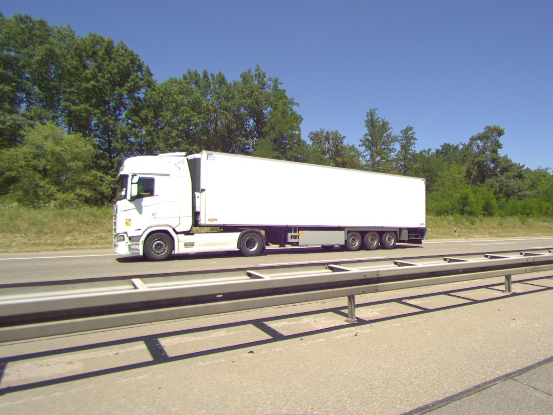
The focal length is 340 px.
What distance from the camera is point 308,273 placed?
12.8ft

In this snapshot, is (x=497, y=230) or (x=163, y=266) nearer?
(x=163, y=266)

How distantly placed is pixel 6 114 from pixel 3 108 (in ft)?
3.92

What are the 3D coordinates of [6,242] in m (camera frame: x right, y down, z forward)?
(-14.12, 1.75, 18.51)

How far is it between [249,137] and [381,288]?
121ft

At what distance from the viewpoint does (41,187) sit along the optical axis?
29.9 metres

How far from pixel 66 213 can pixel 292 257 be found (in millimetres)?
16504

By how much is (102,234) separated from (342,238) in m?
14.3

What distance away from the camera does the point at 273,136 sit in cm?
4023

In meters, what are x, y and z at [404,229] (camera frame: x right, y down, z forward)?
(7.41, 1.24, 19.38)

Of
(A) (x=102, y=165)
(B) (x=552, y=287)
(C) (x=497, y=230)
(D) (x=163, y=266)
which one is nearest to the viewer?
(B) (x=552, y=287)

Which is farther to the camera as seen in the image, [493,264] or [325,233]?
[325,233]

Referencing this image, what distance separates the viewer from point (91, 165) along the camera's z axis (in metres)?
32.9

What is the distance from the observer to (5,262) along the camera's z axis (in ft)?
39.8

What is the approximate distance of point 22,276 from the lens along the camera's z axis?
8.87m

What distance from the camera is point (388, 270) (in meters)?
4.50

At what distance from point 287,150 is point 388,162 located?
68.4ft

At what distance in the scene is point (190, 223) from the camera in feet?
44.4

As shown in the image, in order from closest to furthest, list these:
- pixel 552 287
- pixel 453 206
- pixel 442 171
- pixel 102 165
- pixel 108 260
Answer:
pixel 552 287
pixel 108 260
pixel 102 165
pixel 453 206
pixel 442 171

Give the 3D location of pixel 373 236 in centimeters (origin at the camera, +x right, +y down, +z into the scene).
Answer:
(527, 151, 1829)

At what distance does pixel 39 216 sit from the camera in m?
21.1

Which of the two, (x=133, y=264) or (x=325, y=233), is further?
(x=325, y=233)

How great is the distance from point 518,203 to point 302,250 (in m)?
53.1
